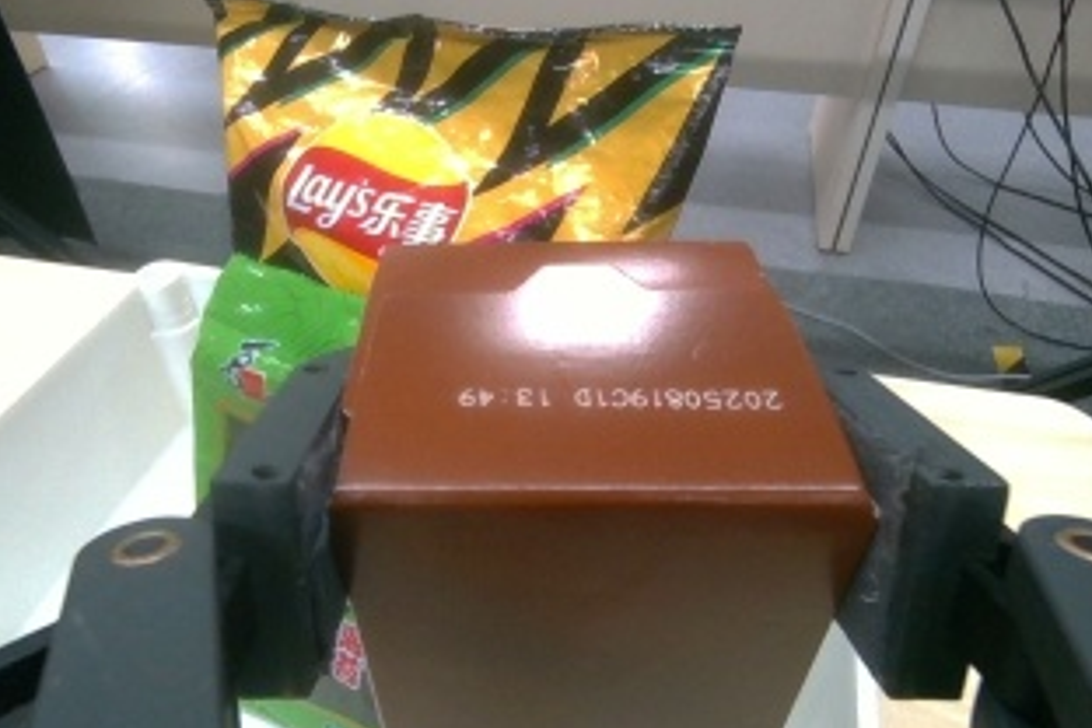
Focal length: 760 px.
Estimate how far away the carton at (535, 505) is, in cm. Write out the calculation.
Physical size ≈ 5.2 cm
Opposite edges: (337, 505), (869, 505)
Apparent size = 869 - 337 = 532 px
Distance = focal length * physical size / apparent size = 760 * 5.2 / 532 = 7.4 cm
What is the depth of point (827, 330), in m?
1.361
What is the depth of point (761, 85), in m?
1.361
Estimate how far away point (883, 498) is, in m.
0.074
